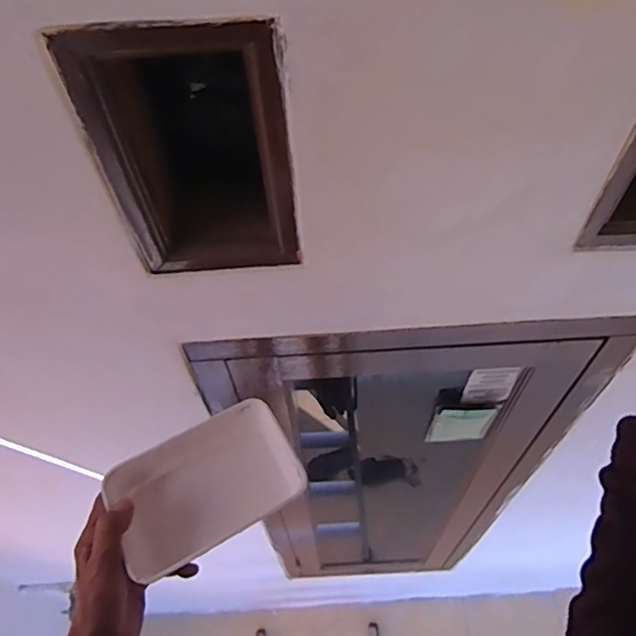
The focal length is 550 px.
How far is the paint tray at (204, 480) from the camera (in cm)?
52.0
